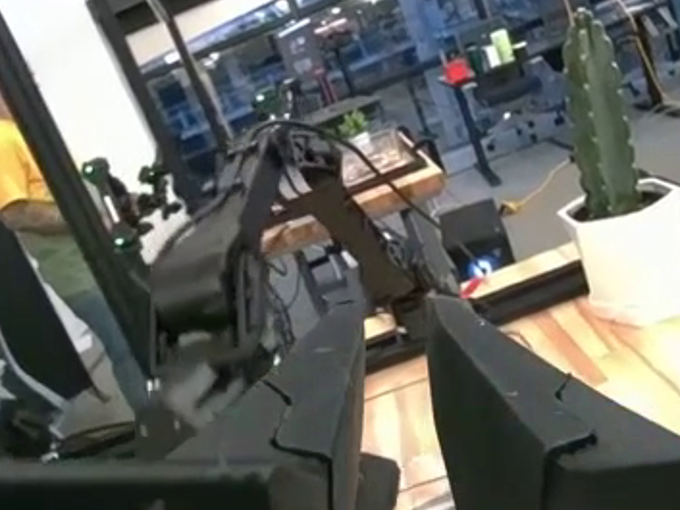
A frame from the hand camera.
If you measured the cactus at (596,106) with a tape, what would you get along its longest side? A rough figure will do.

241 mm

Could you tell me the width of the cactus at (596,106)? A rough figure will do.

62 mm

